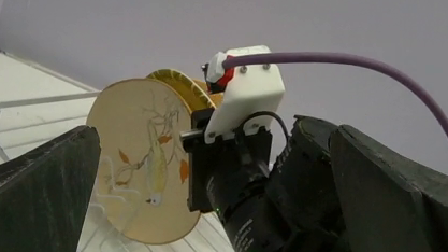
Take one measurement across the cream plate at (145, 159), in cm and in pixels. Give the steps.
Actual size ≈ 19.1 cm
Edge pixels: (135, 80), (150, 244)
Size in pixels = √((150 − 135)² + (244 − 80)²) = 165 px
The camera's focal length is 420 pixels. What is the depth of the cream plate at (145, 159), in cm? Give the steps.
Depth = focal length × actual size / size in pixels = 420 × 19.1 / 165 = 48.6 cm
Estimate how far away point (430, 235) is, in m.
0.078
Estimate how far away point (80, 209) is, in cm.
13.1
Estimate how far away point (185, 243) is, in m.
0.596
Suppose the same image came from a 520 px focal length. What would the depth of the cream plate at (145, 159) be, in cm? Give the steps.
Depth = focal length × actual size / size in pixels = 520 × 19.1 / 165 = 60.2 cm
